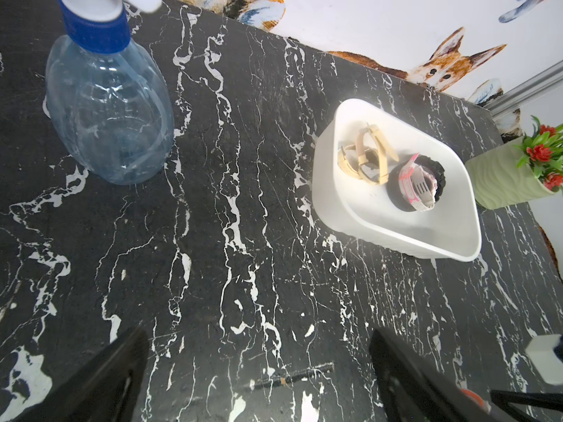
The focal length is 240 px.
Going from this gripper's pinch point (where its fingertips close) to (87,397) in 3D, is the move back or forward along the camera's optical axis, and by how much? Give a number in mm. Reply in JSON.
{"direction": "back", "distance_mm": 31}

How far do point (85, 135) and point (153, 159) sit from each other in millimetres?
55

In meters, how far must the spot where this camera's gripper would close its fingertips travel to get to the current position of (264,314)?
0.159

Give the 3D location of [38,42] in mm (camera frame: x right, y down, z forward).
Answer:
(-247, -161, 214)

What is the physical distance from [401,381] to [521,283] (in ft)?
1.843

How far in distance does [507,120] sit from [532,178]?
1.170 feet

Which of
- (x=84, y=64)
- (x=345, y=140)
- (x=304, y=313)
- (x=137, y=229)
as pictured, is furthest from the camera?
(x=345, y=140)

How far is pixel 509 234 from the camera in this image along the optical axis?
0.508 metres

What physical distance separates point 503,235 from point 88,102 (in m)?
0.661

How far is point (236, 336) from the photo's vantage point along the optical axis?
227 mm

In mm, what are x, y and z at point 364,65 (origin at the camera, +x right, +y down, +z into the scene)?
(165, -277, 490)

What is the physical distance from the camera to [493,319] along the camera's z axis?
411mm

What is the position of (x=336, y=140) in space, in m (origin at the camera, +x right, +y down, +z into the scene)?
(0.060, -0.073, 0.268)

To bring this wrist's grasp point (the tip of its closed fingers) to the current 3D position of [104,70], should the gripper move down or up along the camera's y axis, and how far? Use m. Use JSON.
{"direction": "up", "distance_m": 0.125}

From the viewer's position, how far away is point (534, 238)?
545mm

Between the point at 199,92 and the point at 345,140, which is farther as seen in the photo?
the point at 345,140

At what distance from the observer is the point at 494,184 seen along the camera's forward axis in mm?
441

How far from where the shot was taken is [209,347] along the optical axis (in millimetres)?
214

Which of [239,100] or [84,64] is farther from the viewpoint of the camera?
[239,100]

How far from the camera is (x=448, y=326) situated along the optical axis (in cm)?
36.1

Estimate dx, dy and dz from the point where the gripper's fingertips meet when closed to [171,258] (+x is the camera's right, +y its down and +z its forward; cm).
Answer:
(-9.7, -0.6, 12.3)

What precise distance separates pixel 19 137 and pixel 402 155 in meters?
0.445

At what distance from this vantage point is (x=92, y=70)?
0.407 ft

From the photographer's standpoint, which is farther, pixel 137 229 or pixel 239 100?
pixel 239 100

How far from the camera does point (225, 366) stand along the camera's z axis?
0.216 m

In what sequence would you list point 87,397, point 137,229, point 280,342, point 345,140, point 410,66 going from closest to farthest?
point 87,397 → point 137,229 → point 280,342 → point 345,140 → point 410,66

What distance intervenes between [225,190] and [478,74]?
64.5cm
